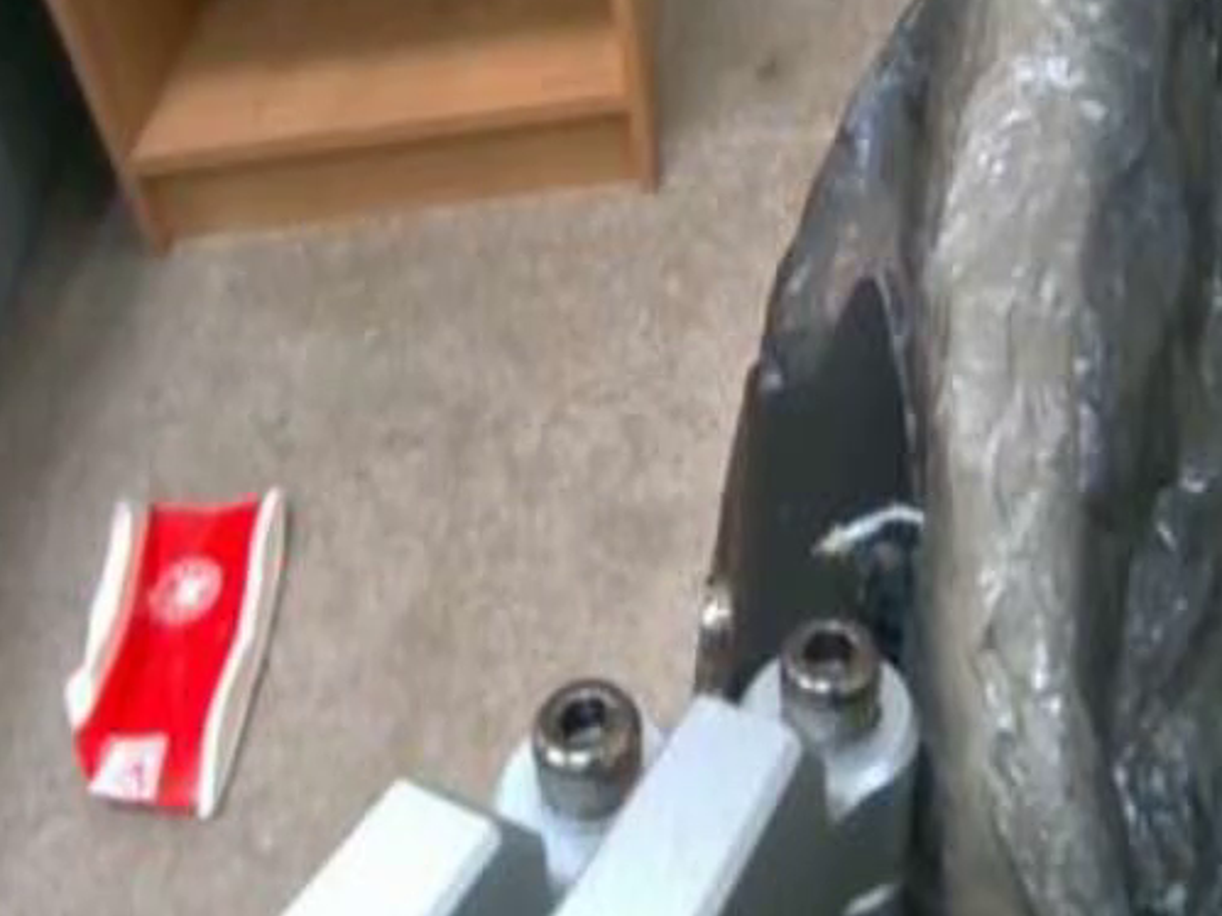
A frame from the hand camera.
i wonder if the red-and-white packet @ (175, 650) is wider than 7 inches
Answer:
No.
